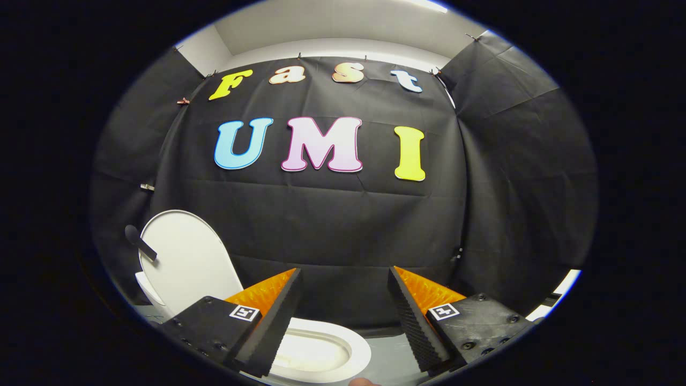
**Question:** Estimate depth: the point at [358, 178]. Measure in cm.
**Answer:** About 76.4 centimetres.

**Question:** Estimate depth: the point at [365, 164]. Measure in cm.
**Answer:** About 77.4 centimetres.

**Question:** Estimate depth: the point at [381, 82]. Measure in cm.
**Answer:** About 86.7 centimetres.

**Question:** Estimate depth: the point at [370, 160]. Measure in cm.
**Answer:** About 77.8 centimetres.

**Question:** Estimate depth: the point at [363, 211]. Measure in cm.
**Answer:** About 75.0 centimetres.

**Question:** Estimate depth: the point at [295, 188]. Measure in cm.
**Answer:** About 74.7 centimetres.

